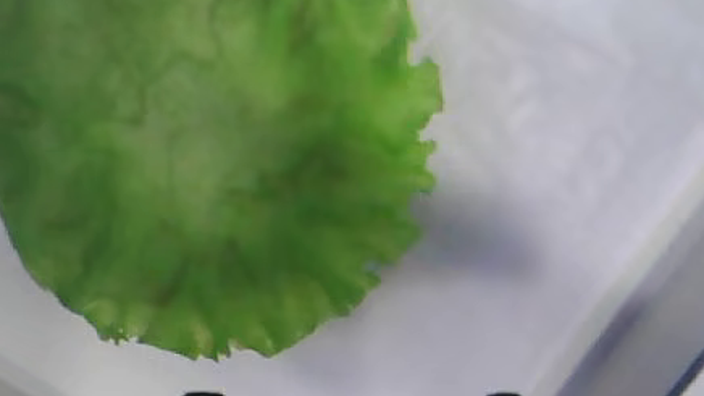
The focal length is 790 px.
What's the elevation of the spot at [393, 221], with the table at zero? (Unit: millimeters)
21
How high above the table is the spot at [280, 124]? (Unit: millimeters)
19
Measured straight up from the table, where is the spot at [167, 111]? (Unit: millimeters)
19
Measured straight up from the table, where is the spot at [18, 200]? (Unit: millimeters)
20
